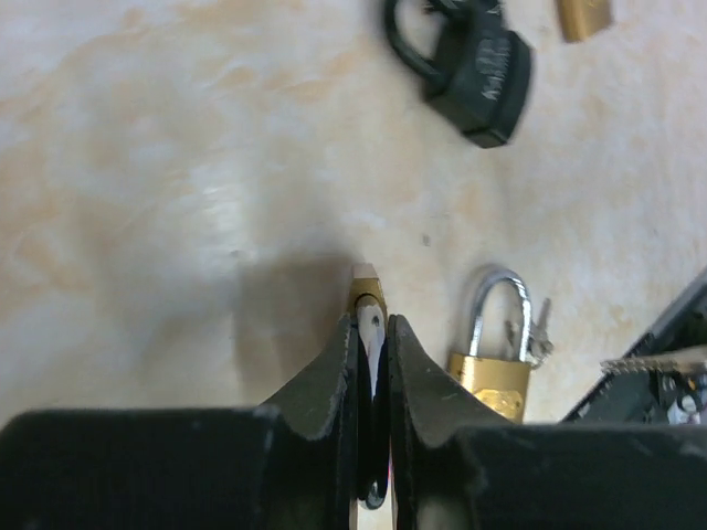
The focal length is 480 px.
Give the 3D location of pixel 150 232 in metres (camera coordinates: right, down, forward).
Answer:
(-0.065, -0.010, 0.156)

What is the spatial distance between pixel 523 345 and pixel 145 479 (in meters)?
0.29

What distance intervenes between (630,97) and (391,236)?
11.65 inches

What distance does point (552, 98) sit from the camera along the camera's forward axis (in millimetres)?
307

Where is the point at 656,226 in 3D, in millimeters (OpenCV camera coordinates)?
(286, -36, 434)

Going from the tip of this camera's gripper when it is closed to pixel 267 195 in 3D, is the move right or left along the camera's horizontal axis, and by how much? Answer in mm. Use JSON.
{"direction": "left", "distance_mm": 39}

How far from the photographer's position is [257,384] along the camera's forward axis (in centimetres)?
18.3

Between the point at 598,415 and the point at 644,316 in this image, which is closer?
the point at 598,415

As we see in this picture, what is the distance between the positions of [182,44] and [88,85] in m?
0.03

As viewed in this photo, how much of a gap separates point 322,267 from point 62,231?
0.09 meters

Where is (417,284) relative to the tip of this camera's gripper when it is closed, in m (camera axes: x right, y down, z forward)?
(0.024, -0.010, 0.086)

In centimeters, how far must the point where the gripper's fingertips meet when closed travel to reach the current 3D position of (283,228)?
6.1

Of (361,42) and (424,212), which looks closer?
(361,42)

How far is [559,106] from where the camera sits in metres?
0.31

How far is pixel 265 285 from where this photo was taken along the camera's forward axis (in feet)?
0.60

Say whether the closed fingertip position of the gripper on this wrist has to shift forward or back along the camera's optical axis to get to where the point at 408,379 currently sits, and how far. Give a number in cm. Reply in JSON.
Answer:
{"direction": "back", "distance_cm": 6.1}

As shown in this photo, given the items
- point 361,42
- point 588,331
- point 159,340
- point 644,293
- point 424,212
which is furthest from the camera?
point 644,293

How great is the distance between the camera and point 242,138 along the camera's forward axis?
17.4cm

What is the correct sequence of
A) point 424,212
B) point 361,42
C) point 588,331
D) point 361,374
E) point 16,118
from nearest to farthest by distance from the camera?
point 361,374, point 16,118, point 361,42, point 424,212, point 588,331

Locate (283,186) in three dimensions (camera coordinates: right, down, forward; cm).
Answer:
(-2.7, -3.0, 18.6)

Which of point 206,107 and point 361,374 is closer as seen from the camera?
point 361,374

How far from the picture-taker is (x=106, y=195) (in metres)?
0.15

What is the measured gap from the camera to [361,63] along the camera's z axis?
0.21 meters

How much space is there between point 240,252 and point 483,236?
146mm

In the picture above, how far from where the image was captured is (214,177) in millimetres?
168

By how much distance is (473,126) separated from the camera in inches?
9.21

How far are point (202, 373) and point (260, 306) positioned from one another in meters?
0.03
